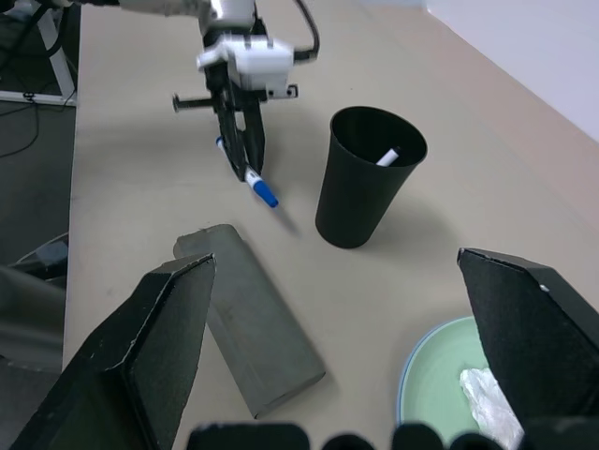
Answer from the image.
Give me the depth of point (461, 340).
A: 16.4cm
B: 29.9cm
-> B: 29.9cm
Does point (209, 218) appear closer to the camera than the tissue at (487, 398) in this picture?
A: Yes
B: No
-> B: No
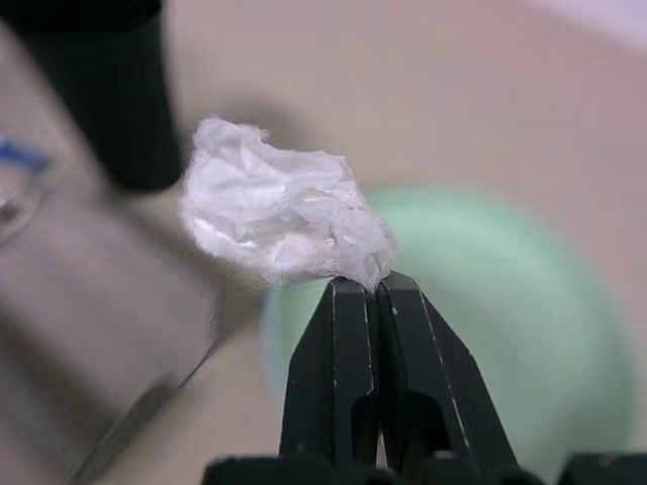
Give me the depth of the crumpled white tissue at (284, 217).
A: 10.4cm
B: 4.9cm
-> A: 10.4cm
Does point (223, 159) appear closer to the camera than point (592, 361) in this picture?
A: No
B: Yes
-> B: Yes
